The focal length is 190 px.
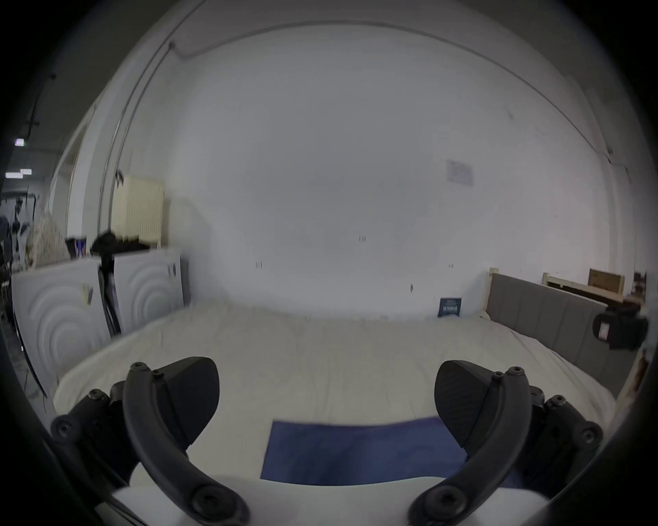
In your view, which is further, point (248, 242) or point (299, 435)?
point (248, 242)

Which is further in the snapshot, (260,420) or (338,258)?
(338,258)

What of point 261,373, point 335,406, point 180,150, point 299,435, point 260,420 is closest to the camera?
point 299,435

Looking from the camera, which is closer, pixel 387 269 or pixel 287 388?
pixel 287 388

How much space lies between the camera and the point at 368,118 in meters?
1.039

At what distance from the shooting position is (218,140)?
3.669ft

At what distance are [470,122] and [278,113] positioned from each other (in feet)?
4.730

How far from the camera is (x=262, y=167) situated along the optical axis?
3.706ft

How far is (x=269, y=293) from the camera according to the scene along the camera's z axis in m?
1.226

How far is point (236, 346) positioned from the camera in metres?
0.686

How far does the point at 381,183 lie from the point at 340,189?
258mm

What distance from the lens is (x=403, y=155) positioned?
1.064 metres

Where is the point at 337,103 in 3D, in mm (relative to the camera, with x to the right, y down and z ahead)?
(53, -1088, 1033)

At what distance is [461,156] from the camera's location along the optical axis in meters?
1.028

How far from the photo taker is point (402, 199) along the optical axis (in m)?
1.104

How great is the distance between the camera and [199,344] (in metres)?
0.639

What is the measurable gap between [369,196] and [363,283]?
20.92 inches

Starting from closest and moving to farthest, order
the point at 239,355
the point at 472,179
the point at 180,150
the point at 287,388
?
the point at 287,388 → the point at 239,355 → the point at 472,179 → the point at 180,150

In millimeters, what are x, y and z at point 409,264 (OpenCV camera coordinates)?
(500, 5, 1149)

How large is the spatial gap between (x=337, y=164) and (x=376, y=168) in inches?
9.45

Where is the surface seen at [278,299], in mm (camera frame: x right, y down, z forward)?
(-327, 230, 1225)

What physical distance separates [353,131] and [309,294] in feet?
3.571

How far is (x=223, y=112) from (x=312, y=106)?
2.366ft
